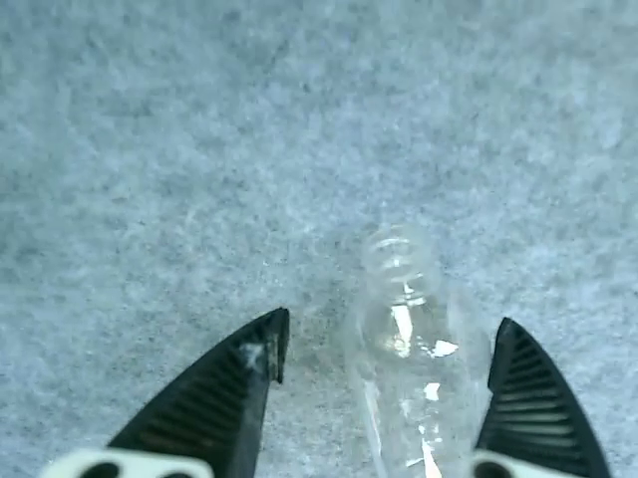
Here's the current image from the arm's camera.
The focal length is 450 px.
Distance of point 136,378 from the lens? Round it.
Answer: 17 centimeters
Camera distance of point 255,242? Round it.
Answer: 14 centimeters
I need to know: is point 198,78 over 30 centimeters from the camera?
Answer: No
Length of the straight line joining point 303,238 and point 89,54? Round it.
Answer: 7 centimeters
From where this photo was taken, how far away is point 119,307? Round it.
Answer: 15 centimeters
How far is point 481,186 from where the picture was taken? Round it.
Answer: 12 centimeters
What's the distance to point 303,238 from the camera position? Round it.
Answer: 14 centimeters
Depth estimate for point 89,54, please. Round it.
Answer: 12 centimeters
